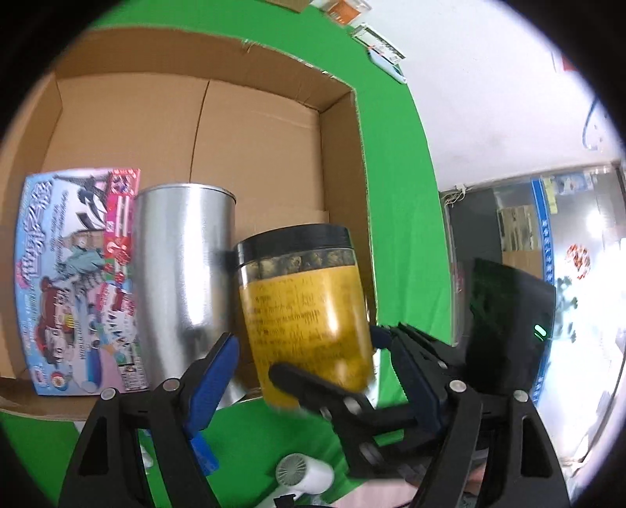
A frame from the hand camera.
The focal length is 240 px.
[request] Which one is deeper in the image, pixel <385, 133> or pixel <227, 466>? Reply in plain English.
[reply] For pixel <227, 466> versus pixel <385, 133>, the deeper object is pixel <385, 133>.
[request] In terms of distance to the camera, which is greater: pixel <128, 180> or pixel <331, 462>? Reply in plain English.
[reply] Given pixel <128, 180> and pixel <331, 462>, the farther one from the lens is pixel <331, 462>.
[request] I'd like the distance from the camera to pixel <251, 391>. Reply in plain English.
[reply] From where the picture was taken, pixel <251, 391> is about 15.9 cm away.
